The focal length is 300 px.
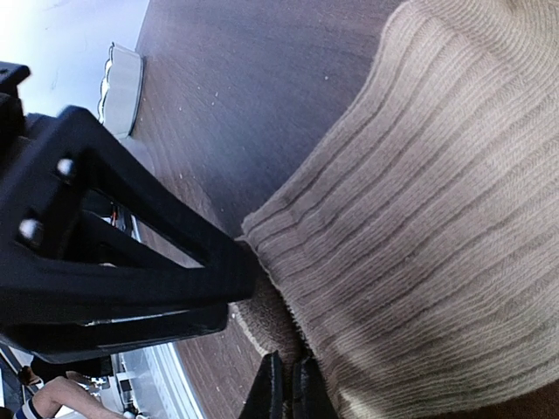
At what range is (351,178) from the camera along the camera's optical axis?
0.076 metres

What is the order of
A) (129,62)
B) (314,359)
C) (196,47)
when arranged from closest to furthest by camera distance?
(314,359)
(196,47)
(129,62)

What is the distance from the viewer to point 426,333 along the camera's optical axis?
5.8cm

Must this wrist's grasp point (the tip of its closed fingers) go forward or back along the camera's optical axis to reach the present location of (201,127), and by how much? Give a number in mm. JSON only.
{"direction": "forward", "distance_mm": 67}

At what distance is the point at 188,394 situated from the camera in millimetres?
203

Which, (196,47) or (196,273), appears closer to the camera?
(196,273)

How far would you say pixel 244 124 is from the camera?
123mm

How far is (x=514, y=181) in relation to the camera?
0.044m

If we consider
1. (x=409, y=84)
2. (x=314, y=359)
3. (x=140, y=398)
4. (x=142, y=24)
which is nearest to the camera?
(x=409, y=84)

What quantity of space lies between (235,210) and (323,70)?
0.232 feet

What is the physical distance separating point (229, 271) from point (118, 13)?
0.545 metres

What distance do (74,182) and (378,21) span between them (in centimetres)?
9.7

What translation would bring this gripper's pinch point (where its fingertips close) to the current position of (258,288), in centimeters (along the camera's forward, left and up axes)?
(1.0, 1.1, 2.6)

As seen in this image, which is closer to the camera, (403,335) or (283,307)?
(403,335)

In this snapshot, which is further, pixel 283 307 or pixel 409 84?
pixel 283 307

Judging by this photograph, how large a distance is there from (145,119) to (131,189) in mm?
244

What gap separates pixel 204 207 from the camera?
0.156 m

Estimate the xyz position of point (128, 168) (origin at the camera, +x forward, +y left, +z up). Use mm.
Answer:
(79, 46, 12)

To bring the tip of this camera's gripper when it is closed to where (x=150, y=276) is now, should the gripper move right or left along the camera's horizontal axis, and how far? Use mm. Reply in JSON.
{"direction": "left", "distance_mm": 35}

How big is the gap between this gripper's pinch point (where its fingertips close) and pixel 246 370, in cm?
4.6

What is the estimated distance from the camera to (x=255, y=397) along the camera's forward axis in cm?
6.5

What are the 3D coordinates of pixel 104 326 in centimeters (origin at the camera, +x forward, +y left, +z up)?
(8.8, 6.5, -4.3)

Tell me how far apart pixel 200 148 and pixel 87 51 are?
46.4 centimetres

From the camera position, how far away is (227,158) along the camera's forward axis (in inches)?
5.31

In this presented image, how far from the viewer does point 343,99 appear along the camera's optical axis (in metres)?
0.081

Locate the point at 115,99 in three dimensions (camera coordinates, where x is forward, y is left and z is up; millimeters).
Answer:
(291, 196, 127)

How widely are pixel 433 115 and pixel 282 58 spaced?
6.7cm
